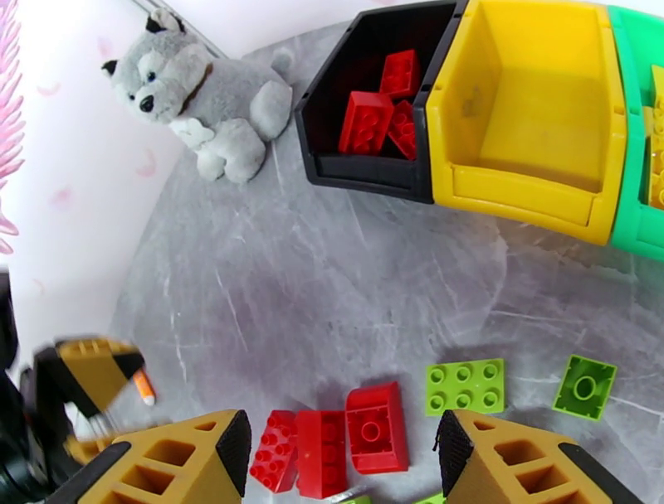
- Operator question: how far should I jog the arm left/right and up/down to center on the small red studded plastic brick near column 275, row 459?
- 2.1 inches left, then 6.2 inches down.
- Operator question: how far should I jog the arm left/right and up/down to center on the black open-topped plastic bin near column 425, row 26?
- 3.0 inches right, then 5.9 inches up.
- Operator question: how far should I jog the arm left/right and up/down to center on the plush husky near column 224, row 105?
- 5.1 inches left, then 2.8 inches up.
- Does the TCP fall short of the black open-topped plastic bin after 30 inches along its heading? Answer yes or no.
- No.
- How far forward of the tool tip is the small red studded plastic brick near column 275, row 459, along the tool axis?
- 2.8 inches.
- How far does the TCP still need to travel forward to reach the level of the plush husky?
- 12.4 inches.
